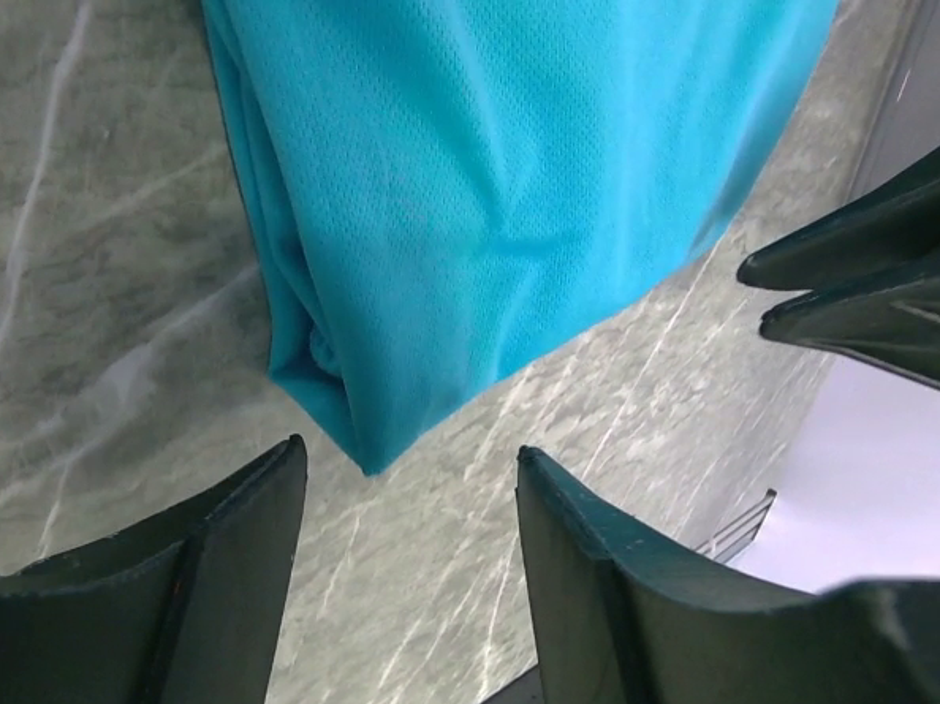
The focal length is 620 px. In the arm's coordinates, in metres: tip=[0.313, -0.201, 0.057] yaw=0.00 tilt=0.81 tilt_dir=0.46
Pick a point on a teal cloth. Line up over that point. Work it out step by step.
Teal cloth: pixel (473, 174)
Where the gripper would land: (385, 439)
Error right in the image ≈ 0.031 m
Error up in the image ≈ 0.059 m
Image right, in the arm's axes = (cos(yaw), sin(yaw)) = (cos(0.00), sin(0.00)) = (1.000, 0.000)
Image up, in the arm's axes = (-sin(yaw), cos(yaw)) = (0.000, 1.000)
Move = error right × image right + error up × image up = 0.031 × (1.000, 0.000) + 0.059 × (0.000, 1.000) = (0.031, 0.059) m
New position = tip + move = (0.313, -0.201) + (0.031, 0.059) = (0.344, -0.142) m
Length of the move = √(0.031² + 0.059²) = 0.067 m
Lined up to begin with (within 0.02 m)? 0.067 ≥ 0.02, so no
